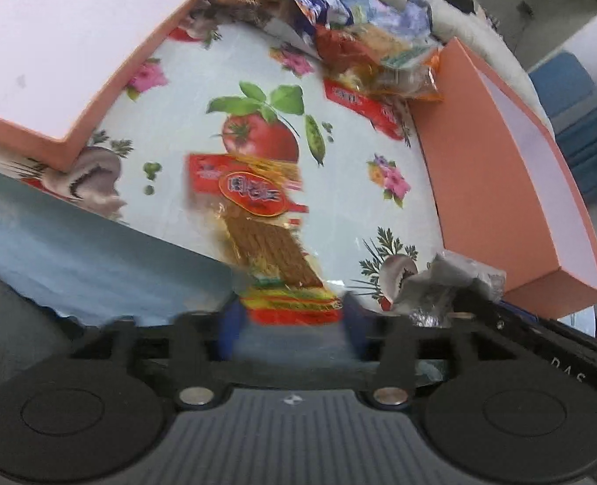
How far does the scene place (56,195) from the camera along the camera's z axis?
14.6 centimetres

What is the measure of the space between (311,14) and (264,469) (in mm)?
413

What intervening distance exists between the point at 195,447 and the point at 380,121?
0.376m

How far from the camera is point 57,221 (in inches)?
6.22

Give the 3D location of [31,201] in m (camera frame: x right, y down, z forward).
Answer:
(-0.163, -0.022, 0.152)

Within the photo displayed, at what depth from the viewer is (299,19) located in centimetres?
31.0

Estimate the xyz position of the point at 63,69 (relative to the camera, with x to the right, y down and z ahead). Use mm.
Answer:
(-187, -134, 183)

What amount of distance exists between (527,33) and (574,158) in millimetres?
962

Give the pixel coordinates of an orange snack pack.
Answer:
(264, 227)

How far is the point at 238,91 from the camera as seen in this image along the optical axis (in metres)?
0.266

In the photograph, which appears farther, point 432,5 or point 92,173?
point 432,5

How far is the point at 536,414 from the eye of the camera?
0.155ft

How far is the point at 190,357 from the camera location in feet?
0.245

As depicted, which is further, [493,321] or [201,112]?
[201,112]

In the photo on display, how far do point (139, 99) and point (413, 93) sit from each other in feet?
1.016

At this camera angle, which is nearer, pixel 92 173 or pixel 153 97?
pixel 92 173

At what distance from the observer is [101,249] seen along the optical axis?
6.63 inches

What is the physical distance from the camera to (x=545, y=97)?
1330 mm
